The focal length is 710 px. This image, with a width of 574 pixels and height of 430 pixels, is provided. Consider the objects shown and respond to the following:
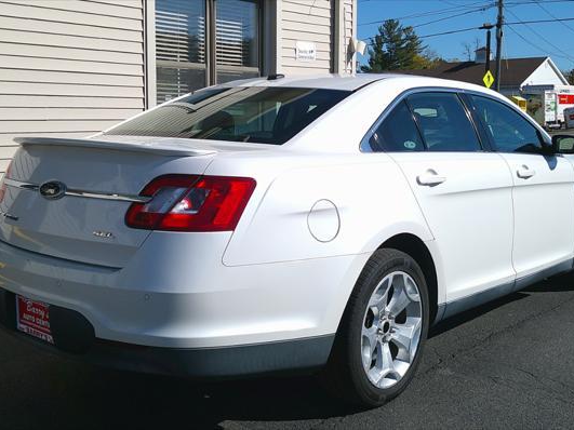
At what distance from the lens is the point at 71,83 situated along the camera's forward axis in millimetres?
6776

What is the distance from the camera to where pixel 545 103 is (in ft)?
167

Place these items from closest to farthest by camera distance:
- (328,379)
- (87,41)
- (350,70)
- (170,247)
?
1. (170,247)
2. (328,379)
3. (87,41)
4. (350,70)

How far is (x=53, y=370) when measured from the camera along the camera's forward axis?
4.17 meters

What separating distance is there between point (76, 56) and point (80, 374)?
373 cm

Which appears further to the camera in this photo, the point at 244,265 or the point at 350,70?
the point at 350,70

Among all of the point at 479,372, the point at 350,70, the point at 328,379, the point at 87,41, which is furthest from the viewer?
the point at 350,70

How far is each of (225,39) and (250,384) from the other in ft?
18.7

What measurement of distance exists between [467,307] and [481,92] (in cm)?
150

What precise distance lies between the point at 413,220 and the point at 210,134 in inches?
44.6

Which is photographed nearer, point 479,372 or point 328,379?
point 328,379

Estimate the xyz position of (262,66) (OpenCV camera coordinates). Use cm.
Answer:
(-32, -191, 905)

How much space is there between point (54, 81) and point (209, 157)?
168 inches

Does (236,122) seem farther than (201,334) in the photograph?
Yes

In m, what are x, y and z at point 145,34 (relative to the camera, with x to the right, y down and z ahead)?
(-1.48, -1.89, 7.37)

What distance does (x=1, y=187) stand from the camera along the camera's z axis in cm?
357

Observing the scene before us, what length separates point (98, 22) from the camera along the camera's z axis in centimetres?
694

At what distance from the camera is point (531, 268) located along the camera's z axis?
4.80 meters

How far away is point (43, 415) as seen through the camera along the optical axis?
139 inches

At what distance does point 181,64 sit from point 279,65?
1377 millimetres

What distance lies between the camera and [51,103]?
6.62 m

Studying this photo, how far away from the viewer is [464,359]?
4.25 meters

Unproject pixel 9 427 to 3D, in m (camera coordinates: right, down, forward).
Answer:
(-1.34, 1.02, 3.40)
